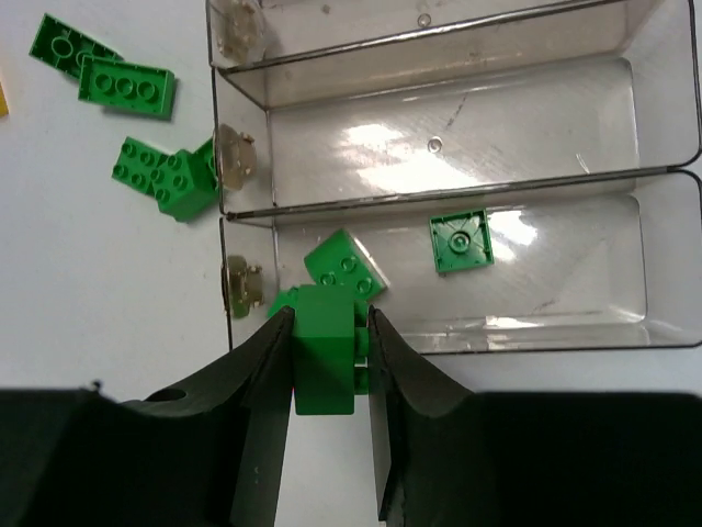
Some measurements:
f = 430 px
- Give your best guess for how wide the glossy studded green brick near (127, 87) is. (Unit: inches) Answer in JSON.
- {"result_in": 1.3}
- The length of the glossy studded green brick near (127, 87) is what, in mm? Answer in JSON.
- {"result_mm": 68}
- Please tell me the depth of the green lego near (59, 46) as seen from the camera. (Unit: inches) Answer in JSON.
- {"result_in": 11.9}
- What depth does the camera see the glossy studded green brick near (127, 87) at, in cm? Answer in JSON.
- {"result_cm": 30.4}
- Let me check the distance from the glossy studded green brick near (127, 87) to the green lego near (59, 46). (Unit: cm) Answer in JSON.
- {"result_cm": 5.6}
